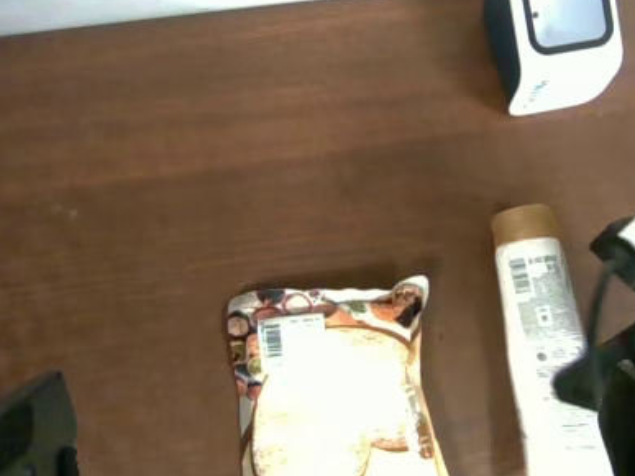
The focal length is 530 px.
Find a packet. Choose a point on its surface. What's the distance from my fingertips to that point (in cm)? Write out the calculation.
Where the fingertips would meet: pixel (336, 398), depth ≈ 9.5 cm
Packet: pixel (333, 419), depth ≈ 37.6 cm
Forward = object depth − fingertip depth = 37.6 − 9.5 = 28.1 cm
Right of the fingertips ≈ -0.5 cm
Down from the fingertips ≈ 11.4 cm
Total distance = √(forward² + right² + down²) = √(28.1² + (-0.5)² + 11.4²) = 30.3 cm
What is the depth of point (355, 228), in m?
0.44
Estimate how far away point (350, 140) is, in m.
0.46
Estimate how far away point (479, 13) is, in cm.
50.2
